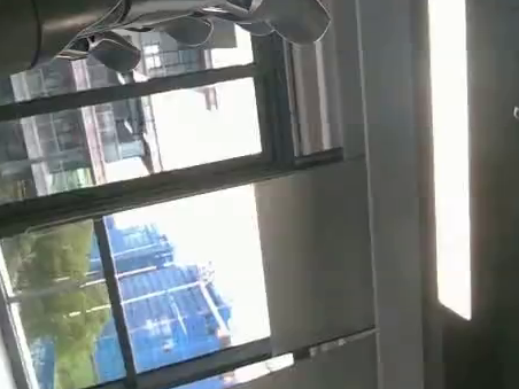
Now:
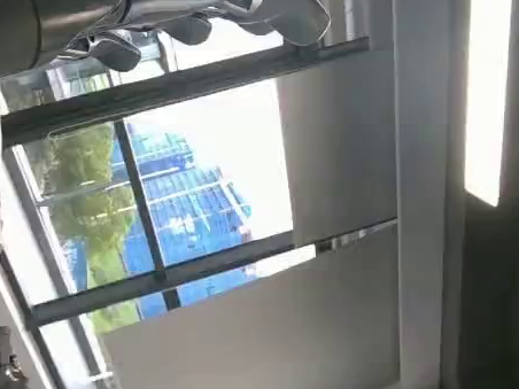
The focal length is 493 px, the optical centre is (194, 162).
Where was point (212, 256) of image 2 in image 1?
[188, 363]
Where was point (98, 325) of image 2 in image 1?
out of view
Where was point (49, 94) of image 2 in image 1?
[32, 187]
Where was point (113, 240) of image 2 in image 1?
[84, 340]
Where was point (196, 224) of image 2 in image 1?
[173, 326]
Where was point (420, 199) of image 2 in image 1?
[397, 308]
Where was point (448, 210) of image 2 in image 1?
[425, 322]
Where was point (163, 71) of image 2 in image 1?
[147, 171]
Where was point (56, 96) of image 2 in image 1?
[39, 190]
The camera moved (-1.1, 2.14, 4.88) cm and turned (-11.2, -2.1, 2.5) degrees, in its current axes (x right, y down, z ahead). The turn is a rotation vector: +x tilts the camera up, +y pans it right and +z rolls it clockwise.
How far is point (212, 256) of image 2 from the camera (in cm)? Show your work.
In image 1: (188, 363)
Lens distortion: small
Without the rotation = (188, 363) rotated by (11.2, 2.1, -2.5) degrees = (212, 257)
Shift in y = 257 - 256 = 1 px, too small to triangulate
Depth: about 319.5 cm
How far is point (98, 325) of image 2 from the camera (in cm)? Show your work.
In image 1: out of view, so can't triangulate
Depth: about 316.6 cm
